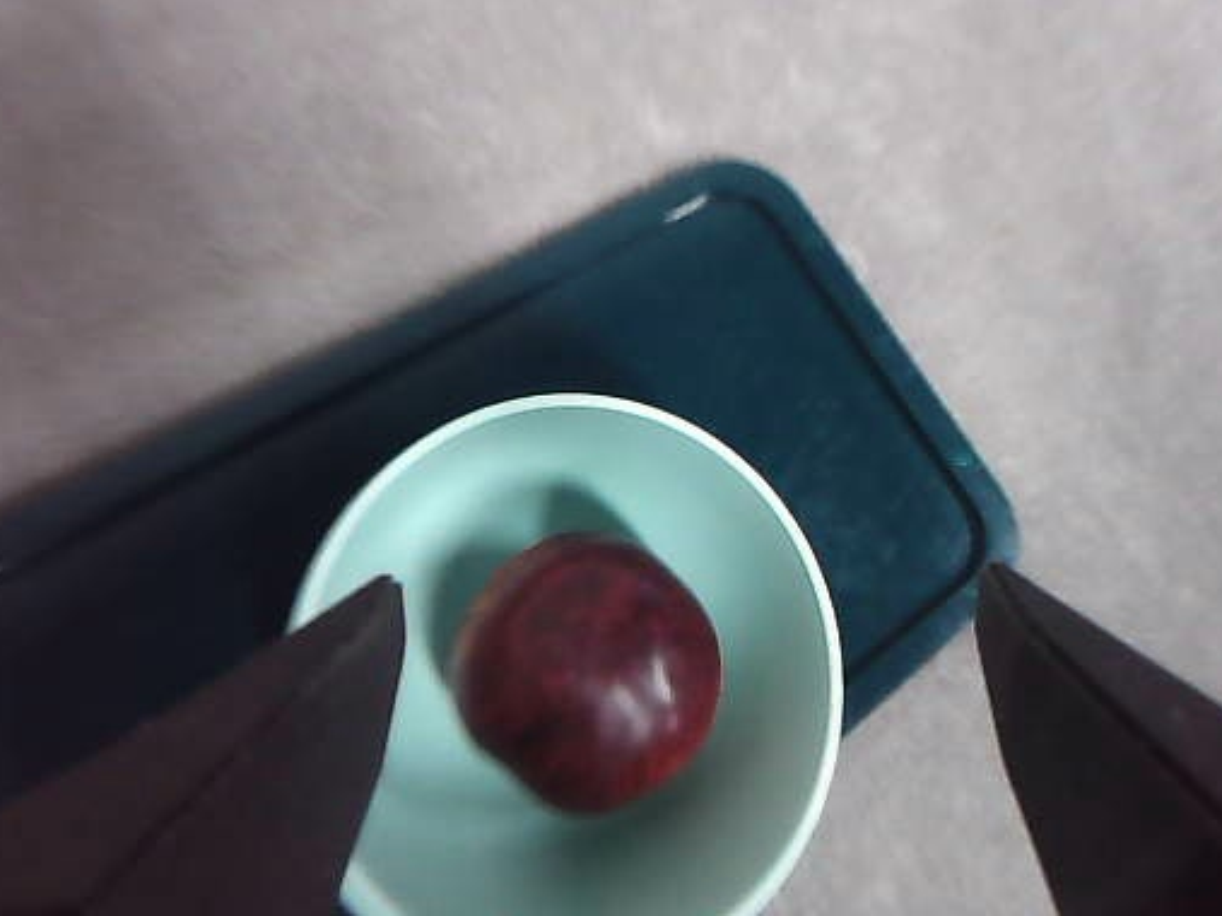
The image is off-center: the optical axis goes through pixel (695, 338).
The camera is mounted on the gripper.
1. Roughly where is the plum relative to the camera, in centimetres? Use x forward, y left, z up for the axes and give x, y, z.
(23.8, 2.4, -6.8)
